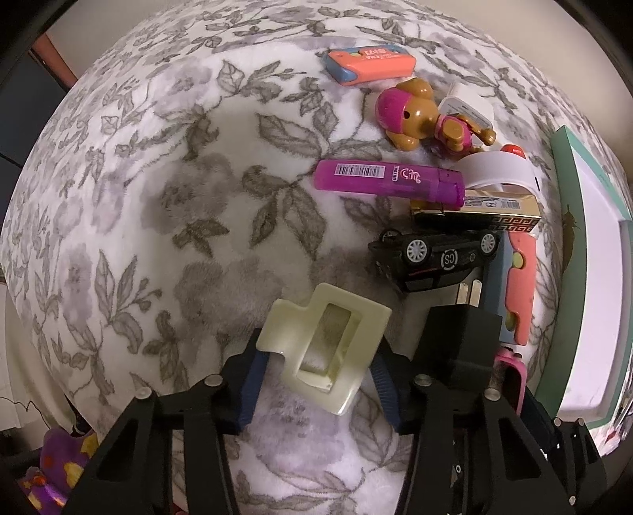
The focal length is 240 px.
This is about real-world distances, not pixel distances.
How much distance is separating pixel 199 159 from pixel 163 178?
1.19 inches

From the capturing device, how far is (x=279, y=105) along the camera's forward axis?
0.468 feet

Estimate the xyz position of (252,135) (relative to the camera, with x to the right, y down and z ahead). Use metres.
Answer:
(-0.042, -0.090, 0.139)

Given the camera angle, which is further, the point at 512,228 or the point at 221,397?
the point at 512,228

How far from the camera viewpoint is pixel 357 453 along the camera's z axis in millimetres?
112

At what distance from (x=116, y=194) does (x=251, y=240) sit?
0.13 m

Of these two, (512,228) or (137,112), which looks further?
(137,112)

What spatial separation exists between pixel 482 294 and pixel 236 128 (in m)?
0.19

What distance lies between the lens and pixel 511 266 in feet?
0.35

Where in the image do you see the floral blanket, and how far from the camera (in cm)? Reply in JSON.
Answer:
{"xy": [178, 237], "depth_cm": 13.0}

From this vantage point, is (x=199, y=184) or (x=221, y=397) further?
(x=199, y=184)

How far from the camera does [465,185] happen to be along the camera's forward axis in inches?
4.23

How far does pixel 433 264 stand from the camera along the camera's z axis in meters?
0.10

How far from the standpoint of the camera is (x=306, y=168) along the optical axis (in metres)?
0.14

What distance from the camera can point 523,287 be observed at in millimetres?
104

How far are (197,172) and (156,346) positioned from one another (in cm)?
11.3

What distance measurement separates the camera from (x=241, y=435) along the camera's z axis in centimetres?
11.4

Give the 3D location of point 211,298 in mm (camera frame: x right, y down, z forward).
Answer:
(-58, 14, 125)
